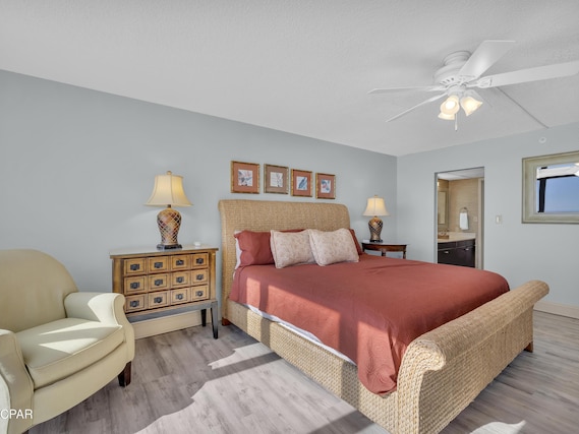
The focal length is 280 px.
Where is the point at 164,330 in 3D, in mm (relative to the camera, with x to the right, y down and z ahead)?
(-1304, 1185, 2939)

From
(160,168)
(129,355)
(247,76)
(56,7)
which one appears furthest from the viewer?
(160,168)

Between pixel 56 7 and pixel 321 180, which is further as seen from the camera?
pixel 321 180

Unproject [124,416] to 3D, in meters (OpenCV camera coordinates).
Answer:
(-0.99, 1.20, 1.70)

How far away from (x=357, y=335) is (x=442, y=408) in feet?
1.75

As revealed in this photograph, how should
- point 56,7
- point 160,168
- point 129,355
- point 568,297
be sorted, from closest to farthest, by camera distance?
point 56,7 → point 129,355 → point 160,168 → point 568,297

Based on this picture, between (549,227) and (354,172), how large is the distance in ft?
8.57

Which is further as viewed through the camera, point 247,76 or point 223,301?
point 223,301

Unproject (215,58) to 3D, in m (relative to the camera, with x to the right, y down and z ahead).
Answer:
(-0.54, -1.16, 2.07)

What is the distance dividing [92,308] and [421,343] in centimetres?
204

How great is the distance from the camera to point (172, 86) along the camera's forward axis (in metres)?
2.54

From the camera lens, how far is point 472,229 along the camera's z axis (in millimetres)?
6287

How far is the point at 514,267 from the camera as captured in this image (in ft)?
13.0

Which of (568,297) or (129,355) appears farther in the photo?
(568,297)

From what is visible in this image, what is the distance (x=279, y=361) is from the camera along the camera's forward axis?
7.81 ft

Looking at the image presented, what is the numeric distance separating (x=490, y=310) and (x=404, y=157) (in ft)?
13.1

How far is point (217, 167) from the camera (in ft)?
10.9

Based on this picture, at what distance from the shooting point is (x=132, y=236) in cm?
281

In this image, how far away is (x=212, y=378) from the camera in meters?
2.11

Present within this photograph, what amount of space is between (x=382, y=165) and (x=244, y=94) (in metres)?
3.25

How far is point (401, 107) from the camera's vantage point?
9.66 ft

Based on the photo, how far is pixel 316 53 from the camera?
6.56 ft

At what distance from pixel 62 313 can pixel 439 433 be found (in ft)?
8.36
